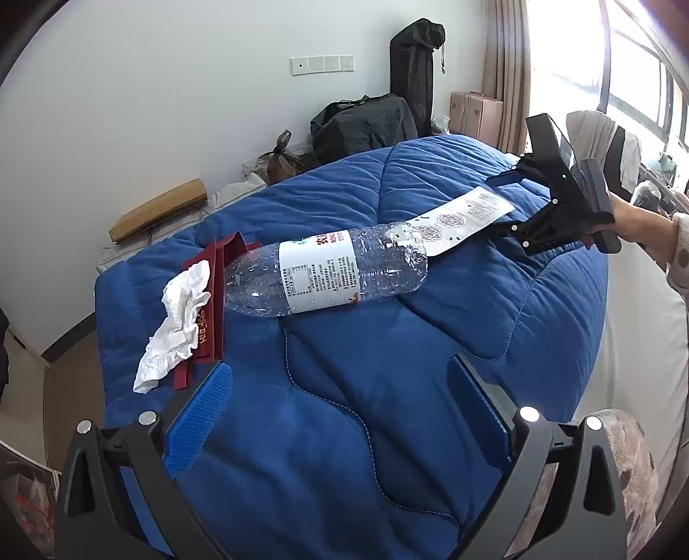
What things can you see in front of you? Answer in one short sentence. I can see a plastic bottle, a crumpled white tissue, a dark red item and a white printed strip on a blue quilt, with black bags behind and a hand holding a black device.
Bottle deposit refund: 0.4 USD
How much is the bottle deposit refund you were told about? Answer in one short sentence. The bottle deposit refund is 0.4 USD.
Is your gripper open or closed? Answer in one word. Open
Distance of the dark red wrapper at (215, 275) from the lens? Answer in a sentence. The distance between the lens and the dark red wrapper at (215, 275) is 19.1 cm.
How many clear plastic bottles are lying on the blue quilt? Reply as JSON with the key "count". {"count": 1}
